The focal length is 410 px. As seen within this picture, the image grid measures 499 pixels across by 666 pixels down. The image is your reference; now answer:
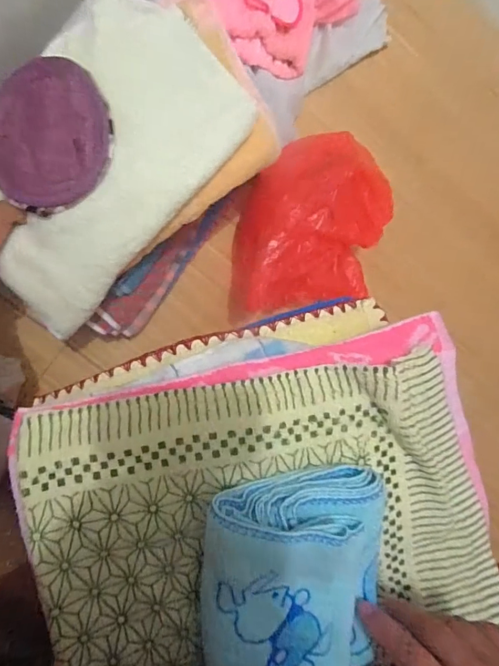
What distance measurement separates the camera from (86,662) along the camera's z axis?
11.40 inches

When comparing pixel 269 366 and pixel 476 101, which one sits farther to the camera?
pixel 476 101

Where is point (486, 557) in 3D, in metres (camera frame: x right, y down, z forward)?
(0.205, 0.194, 0.360)

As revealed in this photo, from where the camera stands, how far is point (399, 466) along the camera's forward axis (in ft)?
1.103

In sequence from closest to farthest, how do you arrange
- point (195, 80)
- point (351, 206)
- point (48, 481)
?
point (48, 481)
point (195, 80)
point (351, 206)

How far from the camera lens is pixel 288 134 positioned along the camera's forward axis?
59.6 cm

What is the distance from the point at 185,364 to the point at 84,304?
160mm

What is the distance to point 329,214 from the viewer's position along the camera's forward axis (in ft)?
1.652

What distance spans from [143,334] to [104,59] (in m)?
0.343

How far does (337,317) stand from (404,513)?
0.177m

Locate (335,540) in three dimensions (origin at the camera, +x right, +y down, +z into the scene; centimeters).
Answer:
(5.4, 13.2, 26.1)

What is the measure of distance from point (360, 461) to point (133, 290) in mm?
329

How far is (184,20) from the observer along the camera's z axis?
412mm

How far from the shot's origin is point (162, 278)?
1.748 feet

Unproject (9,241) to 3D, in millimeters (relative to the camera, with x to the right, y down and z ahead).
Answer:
(-253, -97, 423)

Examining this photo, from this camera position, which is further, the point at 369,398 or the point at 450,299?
the point at 450,299

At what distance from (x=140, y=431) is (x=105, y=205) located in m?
0.232

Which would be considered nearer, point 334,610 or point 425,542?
point 334,610

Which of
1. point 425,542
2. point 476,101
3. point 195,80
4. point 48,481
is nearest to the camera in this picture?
point 48,481

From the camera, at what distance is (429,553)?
0.353 m

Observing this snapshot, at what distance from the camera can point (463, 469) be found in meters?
0.358

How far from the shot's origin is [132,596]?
0.305 m

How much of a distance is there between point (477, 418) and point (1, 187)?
0.827 metres
